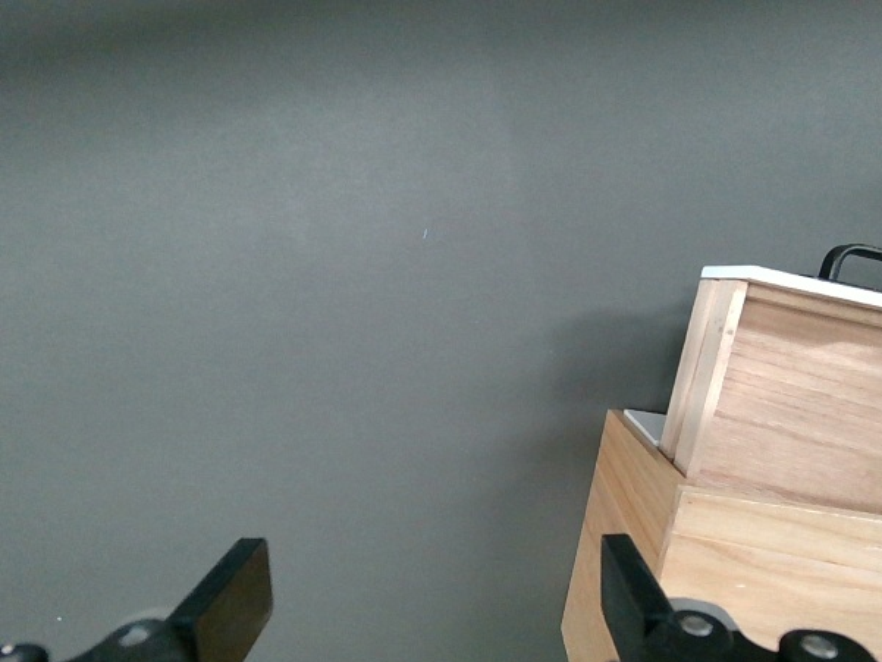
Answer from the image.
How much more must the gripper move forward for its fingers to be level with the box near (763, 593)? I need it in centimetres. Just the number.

21.7

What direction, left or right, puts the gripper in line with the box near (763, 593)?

right

